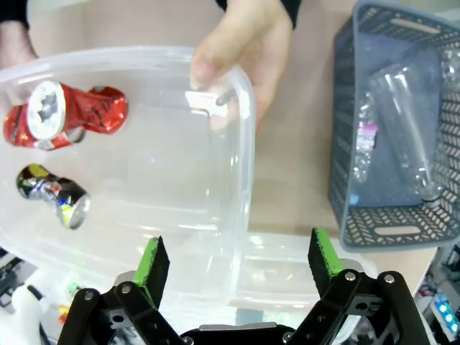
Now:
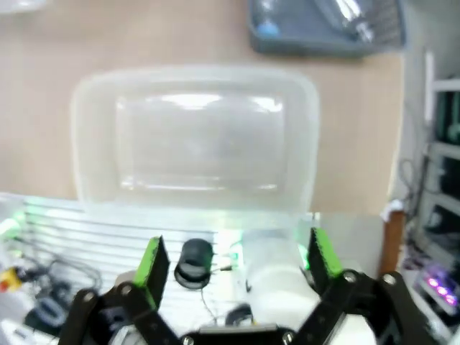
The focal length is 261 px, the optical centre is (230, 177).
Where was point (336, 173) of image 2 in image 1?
hidden
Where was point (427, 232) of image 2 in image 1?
[444, 268]
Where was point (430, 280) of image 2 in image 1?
[440, 306]
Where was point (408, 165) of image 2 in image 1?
hidden
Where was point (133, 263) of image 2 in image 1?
[190, 314]
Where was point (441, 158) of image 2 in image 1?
out of view
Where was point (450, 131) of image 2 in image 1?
out of view
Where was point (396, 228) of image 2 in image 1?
hidden
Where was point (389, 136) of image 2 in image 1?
[424, 262]
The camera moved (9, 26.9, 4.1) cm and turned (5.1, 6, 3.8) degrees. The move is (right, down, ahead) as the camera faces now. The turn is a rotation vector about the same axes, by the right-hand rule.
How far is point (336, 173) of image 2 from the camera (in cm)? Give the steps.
Same point in image 1: hidden, so can't triangulate
Estimated depth ≈ 42.8 cm
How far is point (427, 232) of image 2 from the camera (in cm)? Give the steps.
Same point in image 1: (444, 268)
Lens distortion: too large to triangulate
Estimated depth ≈ 121.6 cm
